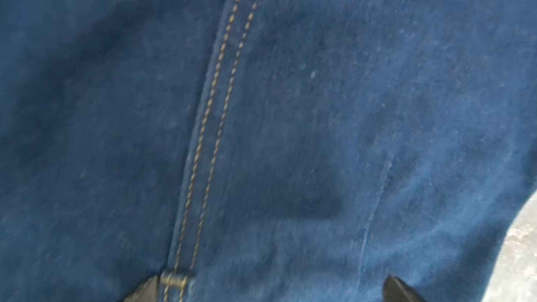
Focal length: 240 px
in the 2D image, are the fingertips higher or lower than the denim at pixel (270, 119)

lower

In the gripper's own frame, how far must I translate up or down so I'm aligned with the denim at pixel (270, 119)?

up 5.3 cm

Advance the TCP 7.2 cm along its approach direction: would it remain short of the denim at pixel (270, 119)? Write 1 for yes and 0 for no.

0

